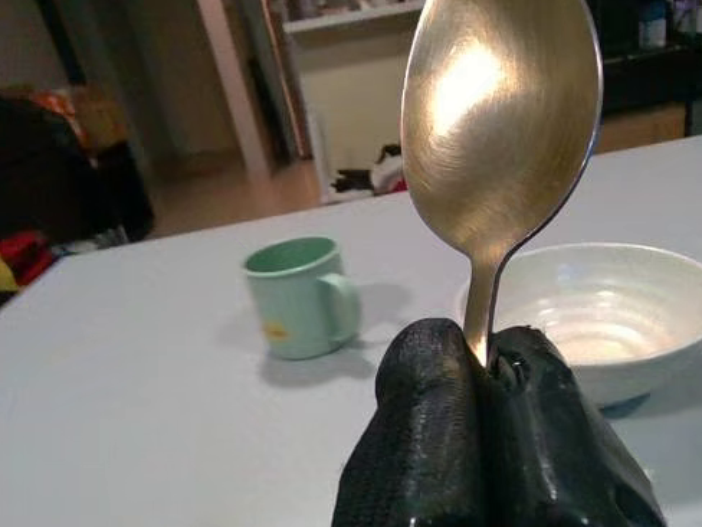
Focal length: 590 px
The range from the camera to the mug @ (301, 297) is 0.441 meters.
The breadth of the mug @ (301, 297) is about 0.074 meters.
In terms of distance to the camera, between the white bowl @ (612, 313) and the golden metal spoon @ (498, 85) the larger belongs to the white bowl.
